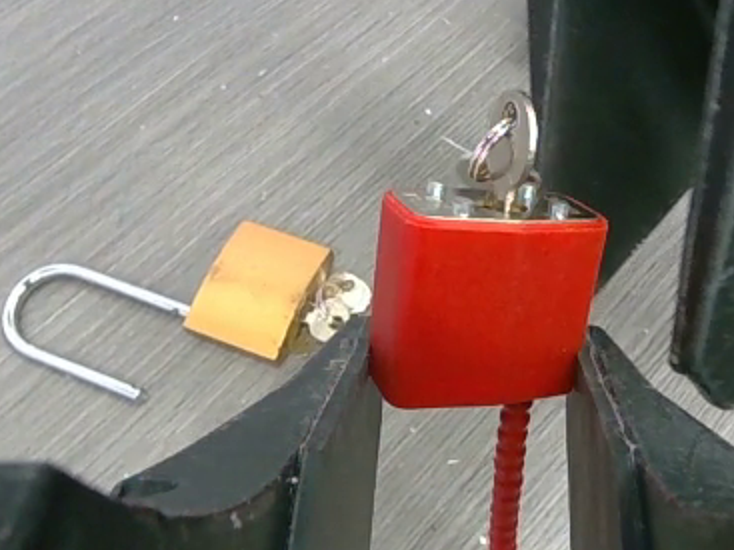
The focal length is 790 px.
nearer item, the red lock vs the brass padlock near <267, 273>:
the red lock
